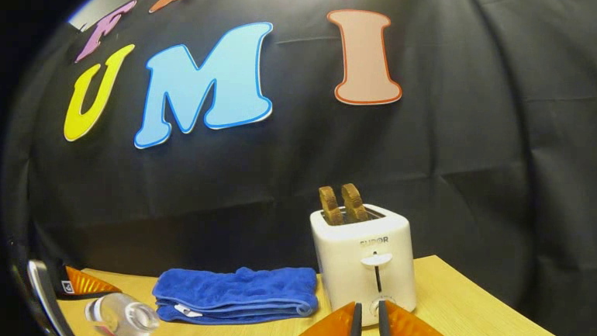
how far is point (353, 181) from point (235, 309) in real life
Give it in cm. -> 36.1 cm
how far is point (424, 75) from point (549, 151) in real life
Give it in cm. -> 36.0 cm
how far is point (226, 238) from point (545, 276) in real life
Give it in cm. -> 67.8 cm
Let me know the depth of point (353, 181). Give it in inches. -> 20.0 in
